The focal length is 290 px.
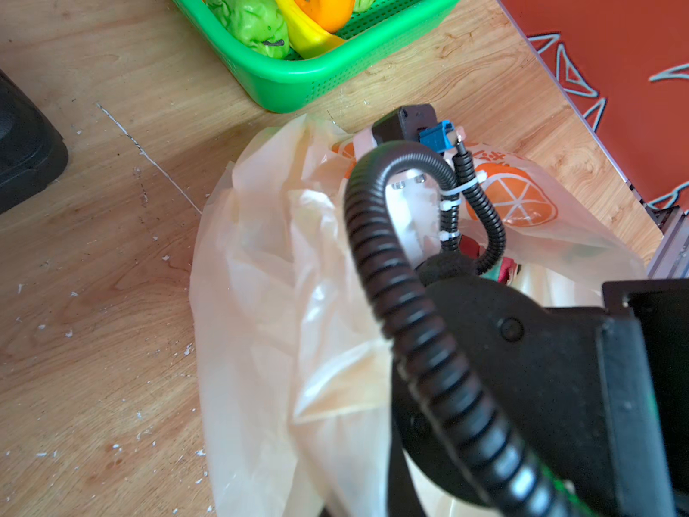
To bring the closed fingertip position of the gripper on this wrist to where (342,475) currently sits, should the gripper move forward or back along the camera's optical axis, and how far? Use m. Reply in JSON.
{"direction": "back", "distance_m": 0.029}

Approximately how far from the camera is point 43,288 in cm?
24.3

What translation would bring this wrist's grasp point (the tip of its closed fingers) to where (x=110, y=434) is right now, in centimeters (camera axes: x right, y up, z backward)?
(-17.9, -7.3, -14.0)

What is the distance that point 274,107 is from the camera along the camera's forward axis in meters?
0.29

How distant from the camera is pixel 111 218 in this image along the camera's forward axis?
26.3 centimetres

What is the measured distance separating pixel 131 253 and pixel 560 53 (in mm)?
705

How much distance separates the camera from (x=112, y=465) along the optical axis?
23.2 cm

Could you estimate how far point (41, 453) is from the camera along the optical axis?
0.740 feet

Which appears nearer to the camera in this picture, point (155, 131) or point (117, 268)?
point (117, 268)

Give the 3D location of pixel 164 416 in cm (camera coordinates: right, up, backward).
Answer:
(-13.8, -11.4, -24.4)

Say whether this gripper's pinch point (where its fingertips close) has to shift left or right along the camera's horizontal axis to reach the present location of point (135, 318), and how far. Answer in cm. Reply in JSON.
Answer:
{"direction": "left", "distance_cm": 17.5}

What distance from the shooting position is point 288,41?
0.951 ft

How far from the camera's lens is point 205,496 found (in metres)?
0.24

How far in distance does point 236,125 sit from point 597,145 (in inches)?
21.53

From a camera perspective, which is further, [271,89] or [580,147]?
[580,147]

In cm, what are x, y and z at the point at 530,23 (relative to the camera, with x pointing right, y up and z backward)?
(34.7, 40.9, -49.4)

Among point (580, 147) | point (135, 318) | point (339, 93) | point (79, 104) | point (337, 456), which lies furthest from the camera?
point (580, 147)

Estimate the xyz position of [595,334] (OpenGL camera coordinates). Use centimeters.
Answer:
(6.0, -1.7, -6.4)

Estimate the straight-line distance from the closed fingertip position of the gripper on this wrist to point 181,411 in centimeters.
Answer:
21.4

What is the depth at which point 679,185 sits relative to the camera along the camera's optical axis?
0.45 m

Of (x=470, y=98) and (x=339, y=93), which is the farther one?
(x=470, y=98)

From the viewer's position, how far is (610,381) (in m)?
0.06

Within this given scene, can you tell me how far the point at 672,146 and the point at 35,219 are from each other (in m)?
0.82

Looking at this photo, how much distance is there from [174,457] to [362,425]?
0.23m

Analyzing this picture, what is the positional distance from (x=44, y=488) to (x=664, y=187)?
2.820ft

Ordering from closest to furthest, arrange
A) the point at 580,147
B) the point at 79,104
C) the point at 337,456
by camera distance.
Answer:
the point at 337,456 → the point at 79,104 → the point at 580,147

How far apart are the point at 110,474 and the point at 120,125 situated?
0.26 metres
